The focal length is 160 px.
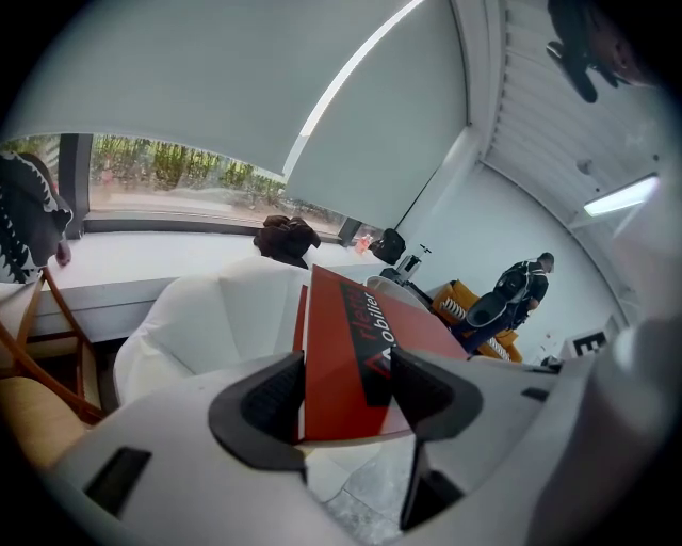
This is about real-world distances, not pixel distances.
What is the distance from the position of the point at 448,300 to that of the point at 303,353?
2656 millimetres

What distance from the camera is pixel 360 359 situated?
0.309 ft

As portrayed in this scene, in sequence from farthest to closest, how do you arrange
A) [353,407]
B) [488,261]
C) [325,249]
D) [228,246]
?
[488,261] > [325,249] > [228,246] > [353,407]

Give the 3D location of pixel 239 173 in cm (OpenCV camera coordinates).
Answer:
(-50.6, -47.6, 62.6)

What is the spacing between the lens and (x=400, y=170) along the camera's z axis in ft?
3.858

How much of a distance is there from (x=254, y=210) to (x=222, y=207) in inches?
7.08

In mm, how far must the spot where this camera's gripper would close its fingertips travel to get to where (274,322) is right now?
520

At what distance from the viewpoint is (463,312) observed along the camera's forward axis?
2.055 meters

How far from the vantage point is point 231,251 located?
2.030ft

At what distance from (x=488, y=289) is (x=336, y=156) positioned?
3.017 m

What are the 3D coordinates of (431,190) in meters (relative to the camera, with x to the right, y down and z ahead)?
(1.105, -1.033, 1.770)

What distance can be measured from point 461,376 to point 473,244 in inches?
122.98

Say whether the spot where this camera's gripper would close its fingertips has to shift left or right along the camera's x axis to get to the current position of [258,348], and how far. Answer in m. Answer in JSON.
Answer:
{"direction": "left", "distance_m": 0.314}

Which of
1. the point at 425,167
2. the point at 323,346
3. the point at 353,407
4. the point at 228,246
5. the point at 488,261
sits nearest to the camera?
the point at 353,407

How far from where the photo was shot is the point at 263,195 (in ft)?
2.611

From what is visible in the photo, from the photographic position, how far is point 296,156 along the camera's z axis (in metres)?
0.596

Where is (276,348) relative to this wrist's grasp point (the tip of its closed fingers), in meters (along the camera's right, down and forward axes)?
(-0.269, 0.244, 0.453)

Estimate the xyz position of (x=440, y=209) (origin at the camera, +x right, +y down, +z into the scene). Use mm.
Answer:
(1443, -929, 2106)

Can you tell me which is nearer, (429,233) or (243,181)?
(243,181)

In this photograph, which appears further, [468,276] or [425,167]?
[468,276]

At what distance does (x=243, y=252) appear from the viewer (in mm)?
658

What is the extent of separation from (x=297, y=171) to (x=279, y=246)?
1.191ft

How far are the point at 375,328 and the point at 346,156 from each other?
0.929 m

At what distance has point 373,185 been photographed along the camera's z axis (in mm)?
1092

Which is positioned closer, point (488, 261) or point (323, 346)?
point (323, 346)

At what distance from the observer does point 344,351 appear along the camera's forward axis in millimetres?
95

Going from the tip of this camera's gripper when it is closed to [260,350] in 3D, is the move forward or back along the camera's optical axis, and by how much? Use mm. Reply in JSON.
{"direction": "forward", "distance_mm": 401}
